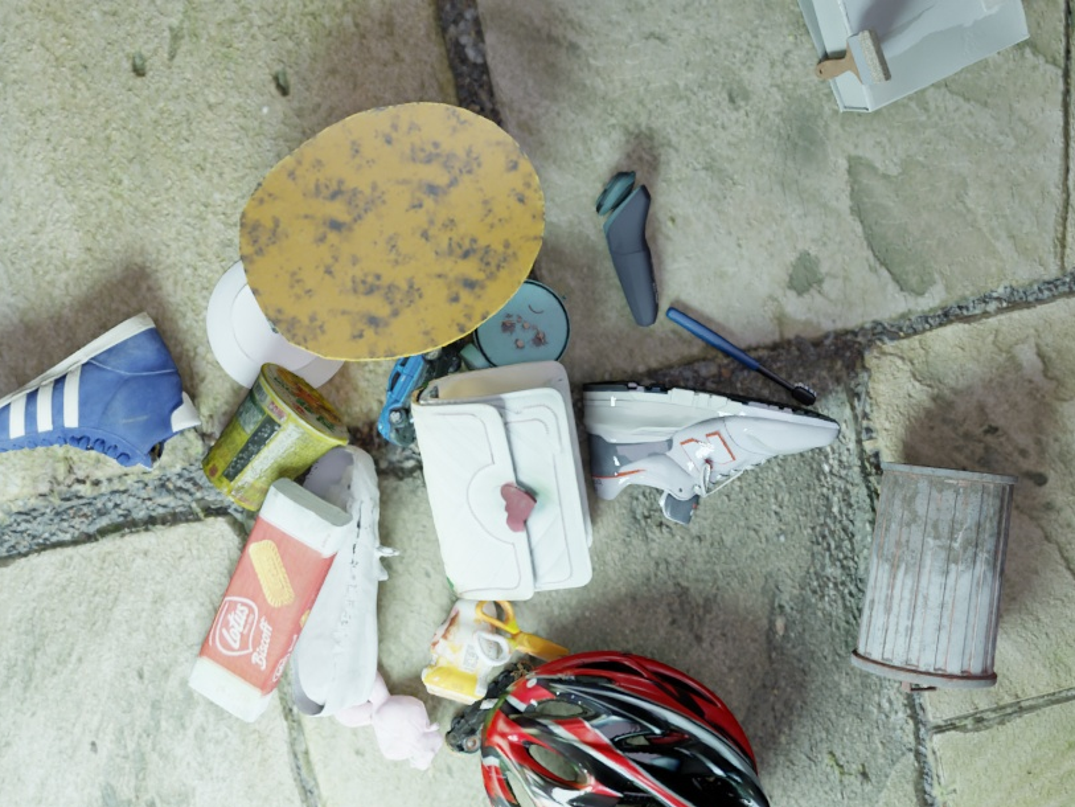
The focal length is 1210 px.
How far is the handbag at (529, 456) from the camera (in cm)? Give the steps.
Edge pixels: (485, 370), (525, 600)
Real span parallel to the image plane ≈ 20.8 cm
Span in pixels = √((525 − 485)² + (600 − 370)²) = 233 px
Depth = focal length × real span / span in pixels = 1210 × 20.8 / 233 = 108.0 cm
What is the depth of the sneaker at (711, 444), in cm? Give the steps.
Edge pixels: (583, 396), (839, 433)
Real span parallel to the image plane ≈ 24.2 cm
Span in pixels = √((839 − 583)² + (433 − 396)²) = 259 px
Depth = focal length × real span / span in pixels = 1210 × 24.2 / 259 = 113.1 cm
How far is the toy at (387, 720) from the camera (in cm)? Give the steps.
Edge pixels: (352, 706), (430, 766)
Real span parallel to the image plane ≈ 9.3 cm
Span in pixels = √((430 − 352)² + (766 − 706)²) = 98 px
Depth = focal length × real span / span in pixels = 1210 × 9.3 / 98 = 114.8 cm
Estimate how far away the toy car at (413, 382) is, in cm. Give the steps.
Edge pixels: (460, 340), (391, 443)
Real span parallel to the image plane ≈ 11.5 cm
Span in pixels = √((460 − 391)² + (443 − 340)²) = 124 px
Depth = focal length × real span / span in pixels = 1210 × 11.5 / 124 = 112.2 cm
